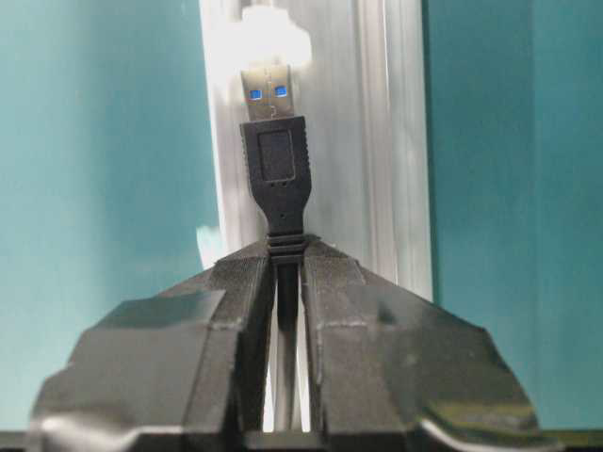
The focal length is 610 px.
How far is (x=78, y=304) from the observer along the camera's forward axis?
0.196m

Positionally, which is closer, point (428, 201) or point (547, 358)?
point (428, 201)

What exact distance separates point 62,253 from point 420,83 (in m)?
0.121

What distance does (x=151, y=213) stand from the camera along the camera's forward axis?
193 millimetres

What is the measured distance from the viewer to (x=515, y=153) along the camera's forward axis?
200mm

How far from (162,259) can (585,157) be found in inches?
5.61

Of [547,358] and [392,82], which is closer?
[392,82]

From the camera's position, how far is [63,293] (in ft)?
0.640

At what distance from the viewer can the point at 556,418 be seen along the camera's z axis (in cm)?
21.5

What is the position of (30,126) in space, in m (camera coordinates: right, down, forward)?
(-0.081, -0.033, 0.186)

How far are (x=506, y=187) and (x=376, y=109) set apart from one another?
0.059 metres

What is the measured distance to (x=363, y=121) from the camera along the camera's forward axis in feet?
0.566

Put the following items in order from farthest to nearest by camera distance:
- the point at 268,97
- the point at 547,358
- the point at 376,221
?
the point at 547,358 → the point at 376,221 → the point at 268,97

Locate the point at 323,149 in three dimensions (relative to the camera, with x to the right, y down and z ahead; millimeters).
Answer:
(8, -25, 177)

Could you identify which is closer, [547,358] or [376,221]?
[376,221]

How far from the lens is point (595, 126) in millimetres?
201

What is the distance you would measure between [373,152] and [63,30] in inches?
3.90

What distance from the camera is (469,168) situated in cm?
20.0

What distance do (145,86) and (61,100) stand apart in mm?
26

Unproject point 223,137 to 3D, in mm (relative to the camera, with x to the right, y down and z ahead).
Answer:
(-22, -29, 186)

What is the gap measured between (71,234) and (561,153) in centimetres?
16.0

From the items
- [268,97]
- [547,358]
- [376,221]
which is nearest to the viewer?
[268,97]

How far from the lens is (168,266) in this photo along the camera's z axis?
0.644 feet
